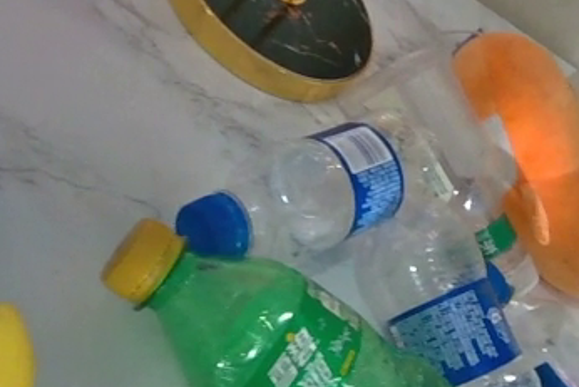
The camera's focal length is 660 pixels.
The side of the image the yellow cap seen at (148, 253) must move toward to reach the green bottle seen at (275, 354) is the right.
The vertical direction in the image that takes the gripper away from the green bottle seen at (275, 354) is up.
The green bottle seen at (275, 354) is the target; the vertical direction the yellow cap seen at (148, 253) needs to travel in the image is down.
